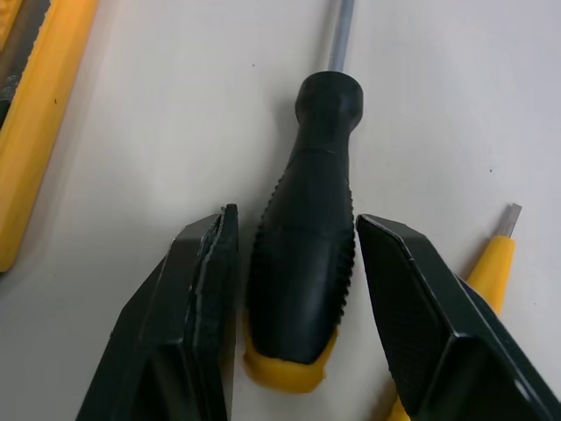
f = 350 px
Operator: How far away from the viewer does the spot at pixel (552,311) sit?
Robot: The distance from the camera to the spot at pixel (552,311) comes out to 10.1 cm.
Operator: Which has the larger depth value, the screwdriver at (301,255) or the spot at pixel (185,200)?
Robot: Depth comparison of the screwdriver at (301,255) and the spot at pixel (185,200): the farther is the spot at pixel (185,200).
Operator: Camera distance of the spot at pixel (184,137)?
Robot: From the viewpoint of this photo, the spot at pixel (184,137) is 10.8 cm away.
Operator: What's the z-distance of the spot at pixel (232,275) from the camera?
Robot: The camera depth at the spot at pixel (232,275) is 7.6 cm.
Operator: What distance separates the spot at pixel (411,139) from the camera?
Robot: The spot at pixel (411,139) lies at roughly 11.4 cm from the camera.
